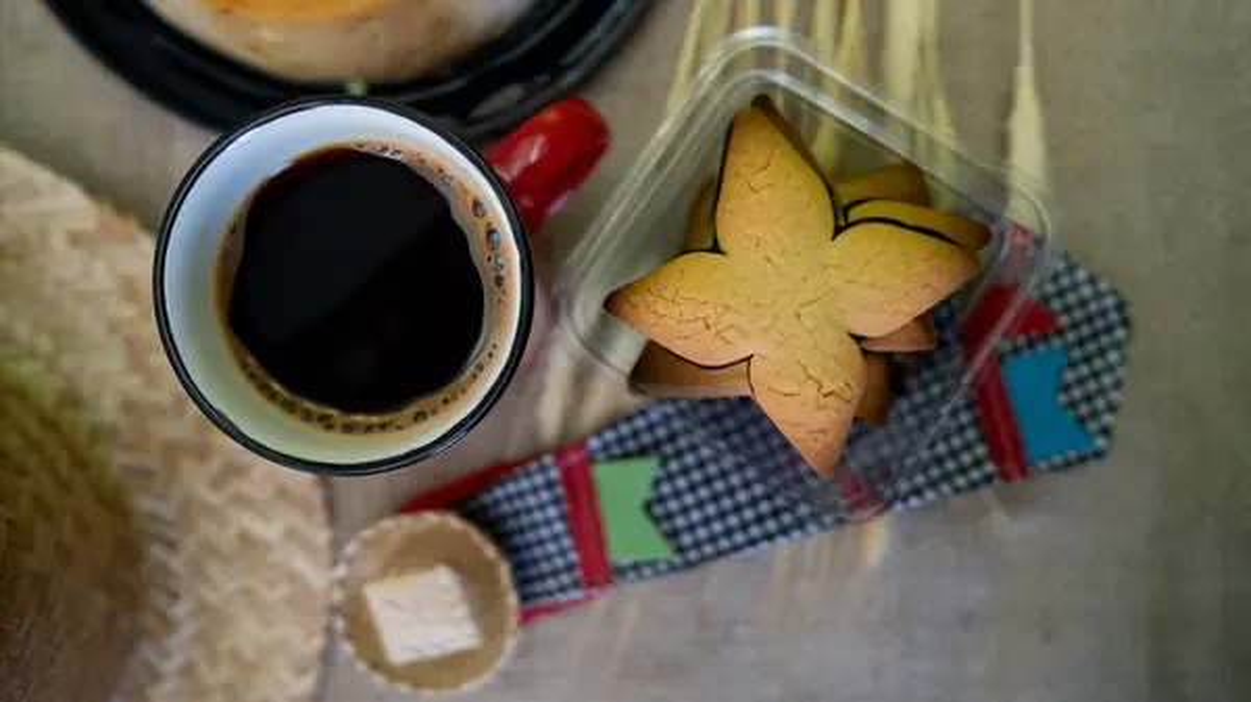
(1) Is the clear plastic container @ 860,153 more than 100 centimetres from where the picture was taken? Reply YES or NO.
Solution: NO.
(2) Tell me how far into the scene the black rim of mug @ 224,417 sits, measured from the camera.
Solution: The black rim of mug @ 224,417 sits about 44.4 centimetres away.
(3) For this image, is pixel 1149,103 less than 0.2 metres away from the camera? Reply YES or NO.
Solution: NO.
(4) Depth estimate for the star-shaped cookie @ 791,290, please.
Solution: Close to 45.3 centimetres.
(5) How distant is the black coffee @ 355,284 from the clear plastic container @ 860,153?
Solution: ~13.7 centimetres
